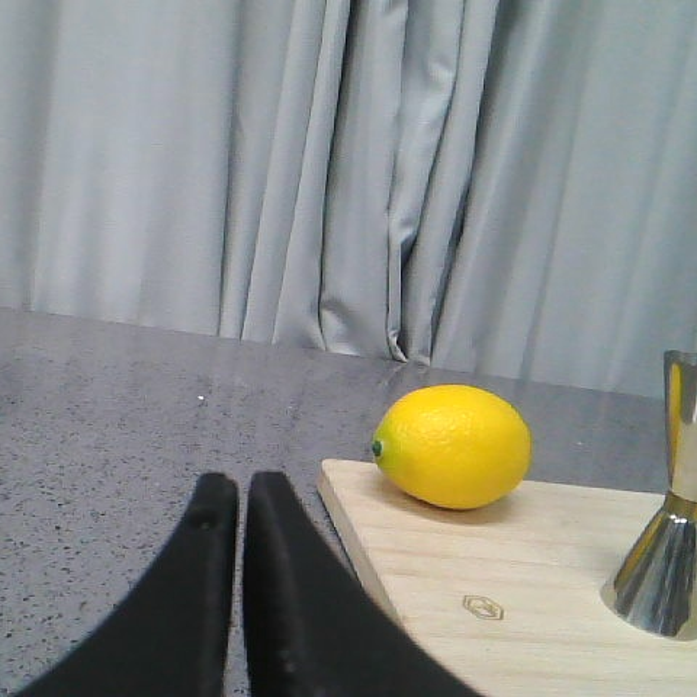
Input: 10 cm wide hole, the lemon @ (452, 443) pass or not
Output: yep
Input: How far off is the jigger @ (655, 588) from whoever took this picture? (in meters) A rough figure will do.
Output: 0.31 m
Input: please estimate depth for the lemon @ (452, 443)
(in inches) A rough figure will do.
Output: 14 in
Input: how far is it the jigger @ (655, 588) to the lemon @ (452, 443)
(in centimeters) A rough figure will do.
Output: 10 cm
